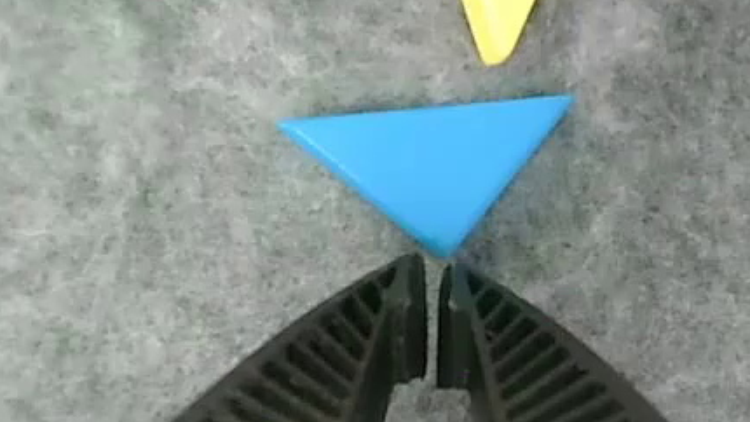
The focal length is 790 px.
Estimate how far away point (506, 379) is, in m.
0.104
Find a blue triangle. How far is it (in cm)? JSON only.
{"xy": [433, 161], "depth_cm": 12.5}
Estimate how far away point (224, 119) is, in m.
0.127
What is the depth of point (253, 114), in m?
0.128
